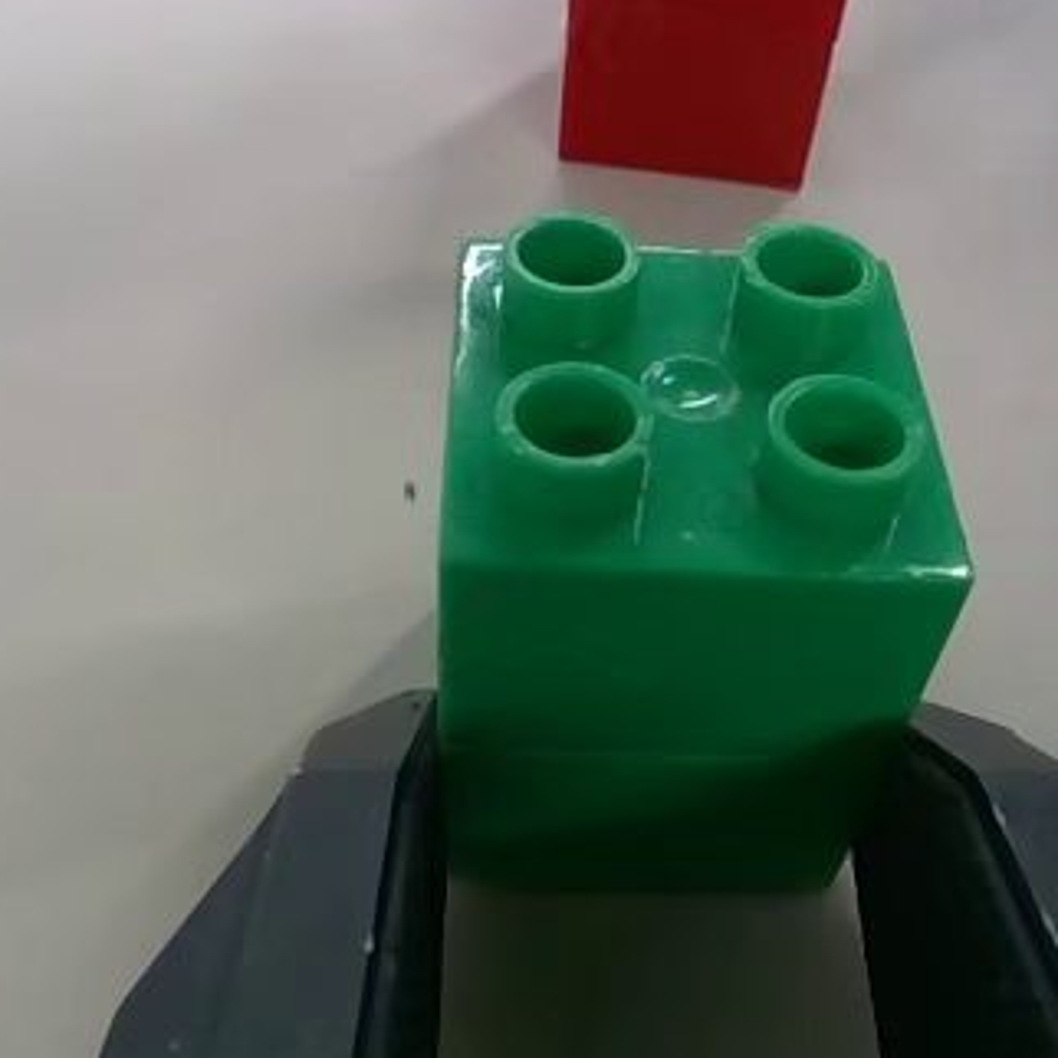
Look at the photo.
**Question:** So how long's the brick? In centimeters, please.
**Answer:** 4.9 centimetres

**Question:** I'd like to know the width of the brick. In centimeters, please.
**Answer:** 3.2 centimetres

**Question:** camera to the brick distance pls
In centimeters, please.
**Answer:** 8.0 centimetres

